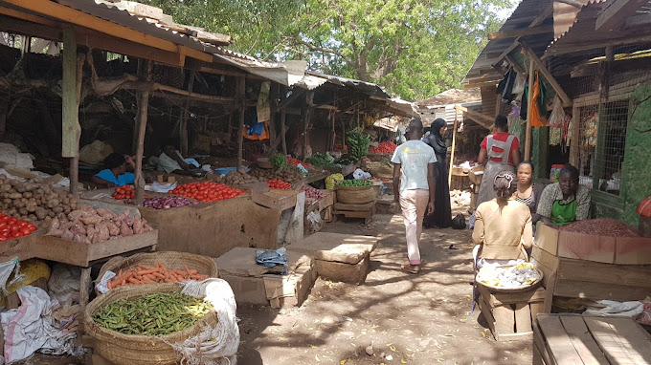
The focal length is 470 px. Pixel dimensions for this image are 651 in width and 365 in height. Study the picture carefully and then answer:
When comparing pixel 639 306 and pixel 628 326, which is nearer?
pixel 628 326

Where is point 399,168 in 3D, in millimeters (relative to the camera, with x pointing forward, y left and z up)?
(7012, -1099, 206)

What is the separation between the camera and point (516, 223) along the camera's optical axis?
4828 mm

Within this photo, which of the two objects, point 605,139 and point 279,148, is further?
point 279,148

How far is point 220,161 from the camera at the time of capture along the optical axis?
1115cm

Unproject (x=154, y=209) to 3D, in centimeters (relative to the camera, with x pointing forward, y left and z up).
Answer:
(616, 222, -35)

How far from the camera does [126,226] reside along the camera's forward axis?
509 cm

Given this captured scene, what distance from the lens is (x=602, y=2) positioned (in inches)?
140

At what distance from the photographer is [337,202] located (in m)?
11.1

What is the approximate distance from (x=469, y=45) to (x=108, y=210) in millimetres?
30238

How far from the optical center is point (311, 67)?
2788 cm

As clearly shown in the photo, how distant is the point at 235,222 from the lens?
767cm

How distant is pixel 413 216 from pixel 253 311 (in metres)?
2.73

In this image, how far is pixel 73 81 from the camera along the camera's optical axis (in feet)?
16.7

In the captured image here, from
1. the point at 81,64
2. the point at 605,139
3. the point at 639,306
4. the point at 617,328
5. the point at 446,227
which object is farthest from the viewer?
the point at 446,227

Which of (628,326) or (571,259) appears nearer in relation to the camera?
(628,326)

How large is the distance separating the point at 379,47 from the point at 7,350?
23.4 meters

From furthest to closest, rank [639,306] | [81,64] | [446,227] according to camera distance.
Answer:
[446,227]
[81,64]
[639,306]

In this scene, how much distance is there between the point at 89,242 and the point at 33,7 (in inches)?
84.1

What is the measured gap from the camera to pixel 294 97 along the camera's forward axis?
10453 mm

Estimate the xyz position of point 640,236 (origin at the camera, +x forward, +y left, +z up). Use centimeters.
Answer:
(428, -285, -49)

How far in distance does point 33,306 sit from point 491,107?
13.4m

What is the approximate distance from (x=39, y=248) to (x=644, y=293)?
565 centimetres
